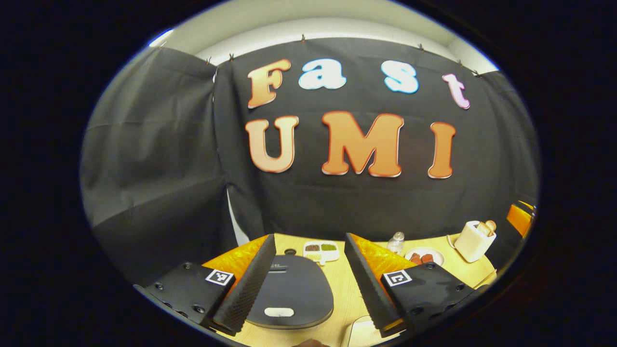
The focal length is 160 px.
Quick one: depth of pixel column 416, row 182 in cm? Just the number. 52
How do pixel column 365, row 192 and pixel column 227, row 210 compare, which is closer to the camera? pixel column 365, row 192
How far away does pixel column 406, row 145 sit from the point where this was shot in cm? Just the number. 52
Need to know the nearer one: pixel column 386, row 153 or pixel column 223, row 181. pixel column 386, row 153
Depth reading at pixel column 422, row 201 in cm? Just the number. 52
